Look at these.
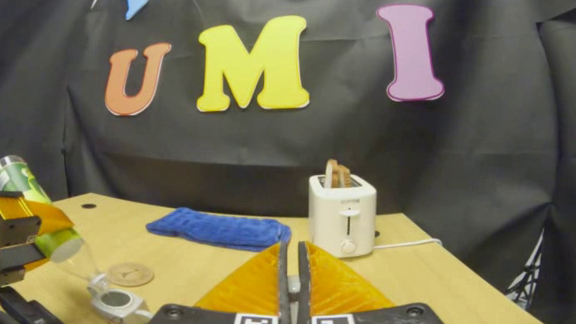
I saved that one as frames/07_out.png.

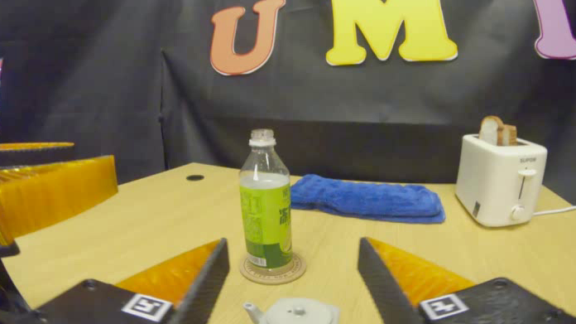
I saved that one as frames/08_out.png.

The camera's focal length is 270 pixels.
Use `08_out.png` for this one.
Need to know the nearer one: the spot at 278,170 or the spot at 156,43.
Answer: The spot at 278,170
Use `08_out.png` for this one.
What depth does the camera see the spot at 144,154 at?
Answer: 1.007 meters
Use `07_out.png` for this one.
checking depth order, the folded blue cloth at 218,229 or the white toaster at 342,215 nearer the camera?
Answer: The white toaster
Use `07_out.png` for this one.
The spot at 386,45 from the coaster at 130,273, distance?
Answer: 0.815 meters
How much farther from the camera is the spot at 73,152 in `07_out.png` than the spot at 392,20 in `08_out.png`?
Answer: 0.333 meters
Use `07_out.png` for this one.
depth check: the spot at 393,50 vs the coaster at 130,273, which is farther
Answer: The spot at 393,50
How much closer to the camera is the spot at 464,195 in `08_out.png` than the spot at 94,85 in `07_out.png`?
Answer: 0.400 meters
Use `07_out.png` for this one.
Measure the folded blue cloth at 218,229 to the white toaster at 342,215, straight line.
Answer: 0.318 meters
